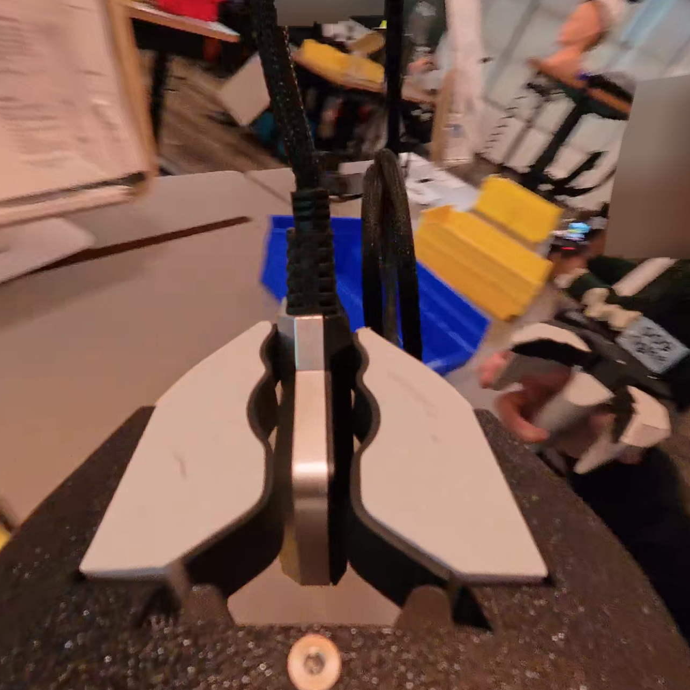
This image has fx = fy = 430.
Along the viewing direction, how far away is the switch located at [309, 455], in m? ~0.09 m
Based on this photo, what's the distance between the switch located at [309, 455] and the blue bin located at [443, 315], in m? ~0.61 m
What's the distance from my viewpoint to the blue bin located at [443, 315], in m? ~0.68 m
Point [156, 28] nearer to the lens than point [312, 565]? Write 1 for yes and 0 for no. 0
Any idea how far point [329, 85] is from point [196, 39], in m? ~1.71 m
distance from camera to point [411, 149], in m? ~4.92 m
